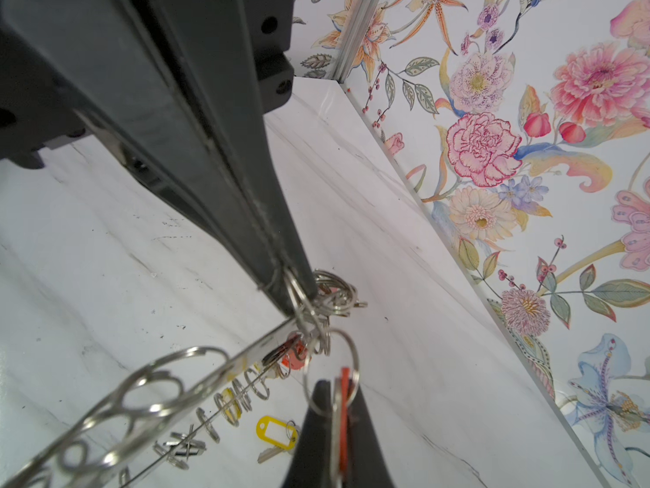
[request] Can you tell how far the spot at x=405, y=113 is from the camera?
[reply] ~70.2 centimeters
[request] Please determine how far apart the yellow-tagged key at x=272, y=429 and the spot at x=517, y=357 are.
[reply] ~46.6 centimeters
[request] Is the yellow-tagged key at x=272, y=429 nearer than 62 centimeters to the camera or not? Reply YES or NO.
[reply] YES
